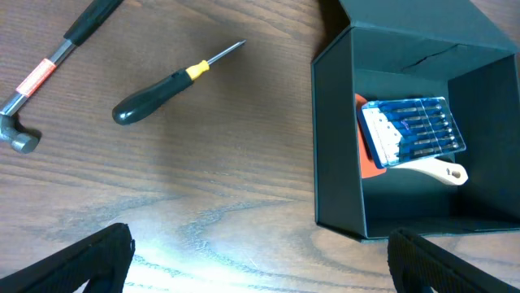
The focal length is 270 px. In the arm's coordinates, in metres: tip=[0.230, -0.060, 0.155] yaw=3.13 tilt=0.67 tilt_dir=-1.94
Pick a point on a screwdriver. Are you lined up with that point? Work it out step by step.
Screwdriver: pixel (140, 105)
Going straight down, the gripper lands at: (213, 208)
Error right in the image ≈ -0.071 m
Error up in the image ≈ 0.091 m
Image right, in the arm's axes = (cos(yaw), sin(yaw)) = (cos(3.13), sin(3.13)) = (-1.000, 0.012)
Image up, in the arm's axes = (-sin(yaw), cos(yaw)) = (-0.012, -1.000)
Move = error right × image right + error up × image up = -0.071 × (-1.000, 0.012) + 0.091 × (-0.012, -1.000) = (0.070, -0.092) m
New position = tip + move = (0.230, -0.060) + (0.070, -0.092) = (0.300, -0.152) m
Length of the move = √(0.070² + (-0.092)²) = 0.116 m
Lined up (within 0.02 m)? 0.116 ≥ 0.02, so no
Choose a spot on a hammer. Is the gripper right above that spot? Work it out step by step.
Hammer: pixel (24, 142)
Going straight down, the gripper lands at: (213, 208)
Error right in the image ≈ -0.157 m
Error up in the image ≈ 0.054 m
Image right, in the arm's axes = (cos(yaw), sin(yaw)) = (cos(3.13), sin(3.13)) = (-1.000, 0.012)
Image up, in the arm's axes = (-sin(yaw), cos(yaw)) = (-0.012, -1.000)
Move = error right × image right + error up × image up = -0.157 × (-1.000, 0.012) + 0.054 × (-0.012, -1.000) = (0.156, -0.056) m
New position = tip + move = (0.230, -0.060) + (0.156, -0.056) = (0.386, -0.116) m
Length of the move = √(0.156² + (-0.056)²) = 0.166 m
Lined up (within 0.02 m)? 0.166 ≥ 0.02, so no
